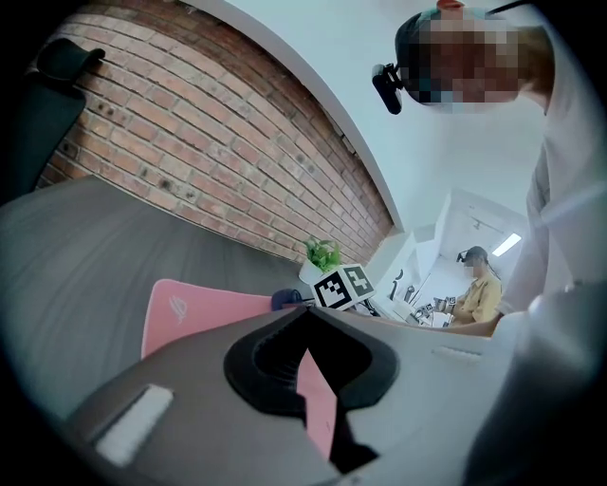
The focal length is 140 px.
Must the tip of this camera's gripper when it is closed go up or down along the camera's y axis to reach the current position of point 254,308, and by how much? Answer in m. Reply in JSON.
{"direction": "down", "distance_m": 0.111}

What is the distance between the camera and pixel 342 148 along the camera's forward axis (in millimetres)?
641

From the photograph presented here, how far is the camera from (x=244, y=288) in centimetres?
35.1

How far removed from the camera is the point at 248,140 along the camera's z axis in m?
0.435

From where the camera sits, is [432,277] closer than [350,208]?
No

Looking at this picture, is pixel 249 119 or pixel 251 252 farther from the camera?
pixel 251 252

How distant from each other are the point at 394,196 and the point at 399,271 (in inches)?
38.60

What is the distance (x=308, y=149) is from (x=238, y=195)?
354 mm

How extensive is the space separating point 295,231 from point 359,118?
590 mm

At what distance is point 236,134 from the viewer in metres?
0.405

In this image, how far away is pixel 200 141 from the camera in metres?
0.356

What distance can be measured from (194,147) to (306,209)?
530 millimetres

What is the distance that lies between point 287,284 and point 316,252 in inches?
7.27

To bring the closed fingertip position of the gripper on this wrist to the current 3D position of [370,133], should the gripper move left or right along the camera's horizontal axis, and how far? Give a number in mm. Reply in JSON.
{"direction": "right", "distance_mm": 280}

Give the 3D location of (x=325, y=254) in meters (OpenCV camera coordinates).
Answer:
(0.092, 0.071, 0.634)

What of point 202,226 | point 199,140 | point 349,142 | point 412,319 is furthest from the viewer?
point 412,319

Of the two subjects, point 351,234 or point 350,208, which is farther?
point 351,234

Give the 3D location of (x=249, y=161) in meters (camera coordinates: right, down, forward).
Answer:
(-0.206, -0.287, 0.473)

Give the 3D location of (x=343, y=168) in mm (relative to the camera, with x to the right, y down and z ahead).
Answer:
(204, -376, 702)

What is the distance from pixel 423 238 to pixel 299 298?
158.9 cm

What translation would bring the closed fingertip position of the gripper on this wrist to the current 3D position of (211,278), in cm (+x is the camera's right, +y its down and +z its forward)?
(-23.2, 4.2, 19.1)

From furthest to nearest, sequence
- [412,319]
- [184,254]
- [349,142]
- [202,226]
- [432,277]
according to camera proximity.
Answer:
[432,277], [412,319], [349,142], [202,226], [184,254]

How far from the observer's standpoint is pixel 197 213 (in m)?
0.450

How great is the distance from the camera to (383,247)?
1296 mm

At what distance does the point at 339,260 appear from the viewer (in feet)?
2.036

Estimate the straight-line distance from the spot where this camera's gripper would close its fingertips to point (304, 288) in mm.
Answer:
496

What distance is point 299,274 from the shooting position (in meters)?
0.653
